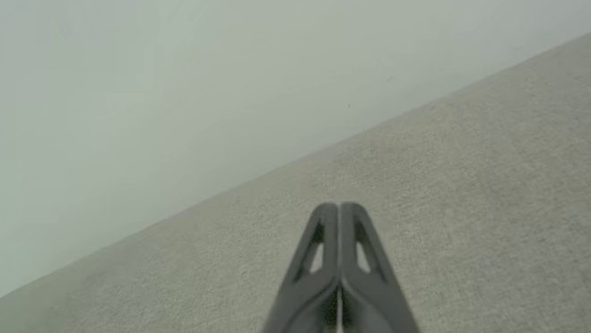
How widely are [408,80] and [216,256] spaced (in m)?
0.393

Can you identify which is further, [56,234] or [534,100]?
[56,234]

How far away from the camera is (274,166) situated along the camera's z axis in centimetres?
72.4

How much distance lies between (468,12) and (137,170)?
0.571m

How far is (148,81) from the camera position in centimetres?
68.4

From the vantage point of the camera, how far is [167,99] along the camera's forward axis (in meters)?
0.694

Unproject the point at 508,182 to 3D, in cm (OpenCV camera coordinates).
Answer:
(13.8, 1.0, 27.3)

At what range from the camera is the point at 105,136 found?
2.432ft

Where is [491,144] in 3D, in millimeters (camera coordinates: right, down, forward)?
(146, -17, 317)

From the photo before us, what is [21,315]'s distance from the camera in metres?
0.524

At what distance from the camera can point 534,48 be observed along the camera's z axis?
0.586 m

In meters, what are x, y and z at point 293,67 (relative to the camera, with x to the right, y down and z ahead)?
(-0.002, -0.142, 0.644)

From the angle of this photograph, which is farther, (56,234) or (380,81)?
(56,234)

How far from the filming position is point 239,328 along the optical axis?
0.288 meters

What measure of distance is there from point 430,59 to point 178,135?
0.403 meters

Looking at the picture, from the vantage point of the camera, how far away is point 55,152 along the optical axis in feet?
2.522

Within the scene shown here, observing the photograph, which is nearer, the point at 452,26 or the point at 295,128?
the point at 452,26

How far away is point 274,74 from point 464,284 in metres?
0.484

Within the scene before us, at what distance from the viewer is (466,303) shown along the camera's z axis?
216 mm

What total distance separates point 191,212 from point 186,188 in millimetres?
243

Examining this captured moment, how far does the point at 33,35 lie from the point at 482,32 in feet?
2.108

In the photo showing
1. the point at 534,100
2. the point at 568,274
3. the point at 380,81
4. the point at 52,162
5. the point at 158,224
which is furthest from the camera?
the point at 52,162

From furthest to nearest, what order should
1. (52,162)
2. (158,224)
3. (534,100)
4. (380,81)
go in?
(52,162), (380,81), (158,224), (534,100)
